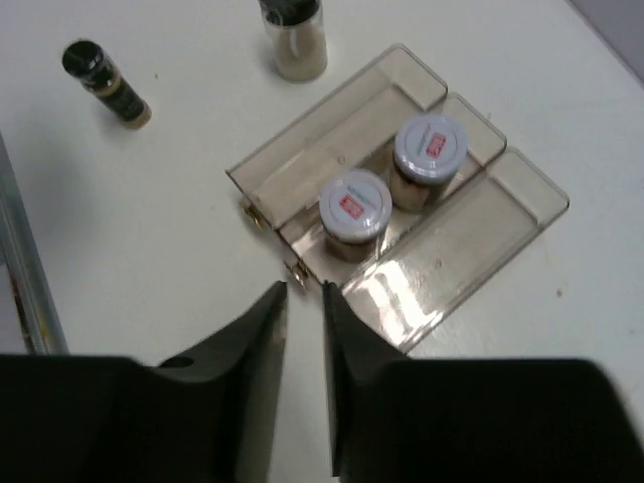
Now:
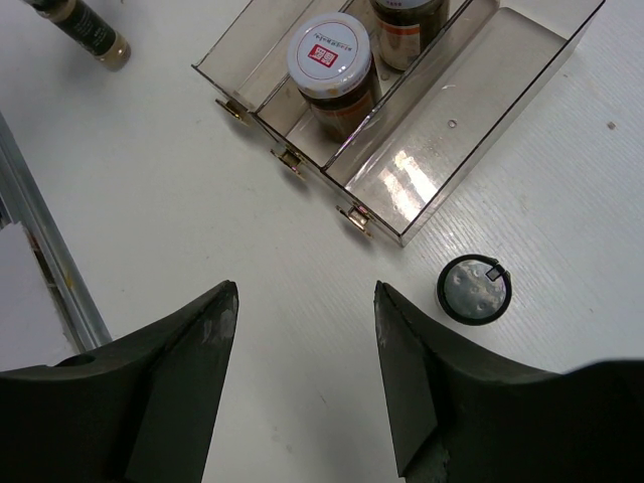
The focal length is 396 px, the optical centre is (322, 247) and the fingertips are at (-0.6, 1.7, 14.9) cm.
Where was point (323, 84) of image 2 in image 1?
[348, 230]
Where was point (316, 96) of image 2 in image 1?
[340, 237]
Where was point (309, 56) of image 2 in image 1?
[340, 205]
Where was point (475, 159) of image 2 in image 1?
[455, 303]
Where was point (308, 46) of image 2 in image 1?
[340, 196]
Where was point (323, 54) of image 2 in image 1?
[352, 207]
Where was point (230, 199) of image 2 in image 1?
[232, 289]
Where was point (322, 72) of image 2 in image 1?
[349, 221]
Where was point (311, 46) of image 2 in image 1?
[342, 197]
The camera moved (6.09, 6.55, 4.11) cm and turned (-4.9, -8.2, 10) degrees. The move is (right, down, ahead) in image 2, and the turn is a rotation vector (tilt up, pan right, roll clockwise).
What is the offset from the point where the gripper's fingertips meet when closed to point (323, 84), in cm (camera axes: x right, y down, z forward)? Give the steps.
Same point in image 1: (348, 230)
Lens distortion: small
With the camera's turn undone = (348, 230) rotated by (4.9, 8.2, -10) degrees = (400, 186)
Shift in y = 186 - 84 = 102 px
Pixels from centre = 186 - 247 = -61 px
Depth = (focal length * move down - pixels from centre * move ahead) / shift = (396 * 6.55 - (-61) * 4.11) / 102 = (2593.8 - (-250.71)) / 102 = 2844.51 / 102 = 27.9 cm
Right of the camera ~ 0.1 cm
Down from the camera ~ -11.6 cm
From the fingertips = (right, down, depth) - fingertips = (0.1, -11.6, 27.9) - (-0.6, 1.7, 14.9) = (0.7, -13.3, 13.0) cm
Between the fingers? no
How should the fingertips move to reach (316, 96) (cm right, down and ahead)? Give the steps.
Same point in image 1: (340, 237)
Lens distortion: small
With the camera's turn undone = (340, 237) rotated by (4.9, 8.2, -10) degrees = (393, 195)
Shift in y = 195 - 96 = 99 px
Pixels from centre = 195 - 247 = -52 px
Depth = (focal length * move down - pixels from centre * move ahead) / shift = (396 * 6.55 - (-52) * 4.11) / 99 = (2593.8 - (-213.72)) / 99 = 2807.52 / 99 = 28.4 cm
Right of the camera = (x - centre x) * depth / focal length = (316 - 322) * 28.4 / 396 = -0.4 cm
Down from the camera = (y - centre y) * depth / focal length = (96 - 247) * 28.4 / 396 = -10.8 cm
From the fingertips = (right, down, depth) - fingertips = (-0.4, -10.8, 28.4) - (-0.6, 1.7, 14.9) = (0.2, -12.5, 13.5) cm
Between the fingers? no
